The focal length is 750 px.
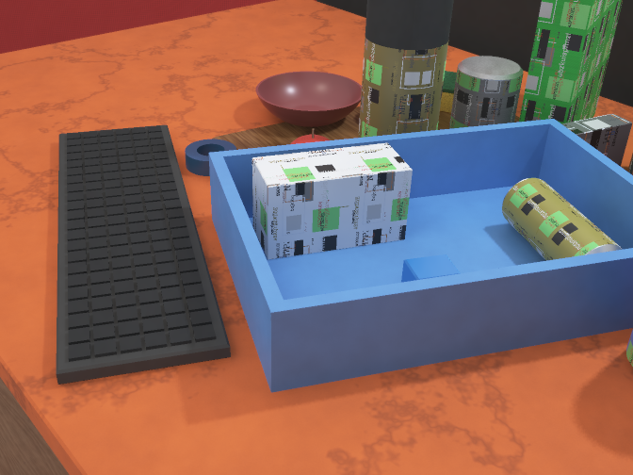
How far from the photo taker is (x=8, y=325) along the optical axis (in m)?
0.614

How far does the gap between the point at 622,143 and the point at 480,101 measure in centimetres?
16.4

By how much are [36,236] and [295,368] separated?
329 millimetres

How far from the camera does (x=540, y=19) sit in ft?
2.660

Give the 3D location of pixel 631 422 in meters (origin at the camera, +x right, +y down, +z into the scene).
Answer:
(0.227, 0.134, 0.546)

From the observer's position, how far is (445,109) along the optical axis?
1.022 m

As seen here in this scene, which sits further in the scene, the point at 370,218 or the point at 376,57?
the point at 376,57

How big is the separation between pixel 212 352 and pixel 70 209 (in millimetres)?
259

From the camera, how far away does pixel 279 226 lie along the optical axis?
2.252 ft

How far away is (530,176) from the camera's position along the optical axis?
2.767 feet

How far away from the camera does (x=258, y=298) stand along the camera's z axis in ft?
1.835

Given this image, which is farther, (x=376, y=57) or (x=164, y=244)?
(x=376, y=57)

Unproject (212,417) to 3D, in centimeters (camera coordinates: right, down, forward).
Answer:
(-7.4, 12.8, 53.6)

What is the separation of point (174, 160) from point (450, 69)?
525 mm

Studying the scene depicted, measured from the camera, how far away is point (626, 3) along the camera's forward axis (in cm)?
107.7

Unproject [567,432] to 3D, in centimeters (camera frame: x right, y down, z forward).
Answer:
(17.8, 13.8, 53.6)

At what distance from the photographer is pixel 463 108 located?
2.842 feet

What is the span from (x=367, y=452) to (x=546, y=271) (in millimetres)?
195

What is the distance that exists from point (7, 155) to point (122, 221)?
0.802 ft

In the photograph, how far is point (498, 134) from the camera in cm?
80.1
